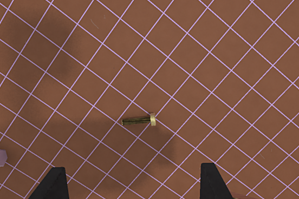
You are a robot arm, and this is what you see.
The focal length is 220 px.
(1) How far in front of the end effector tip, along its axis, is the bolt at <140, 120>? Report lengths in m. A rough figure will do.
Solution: about 0.08 meters
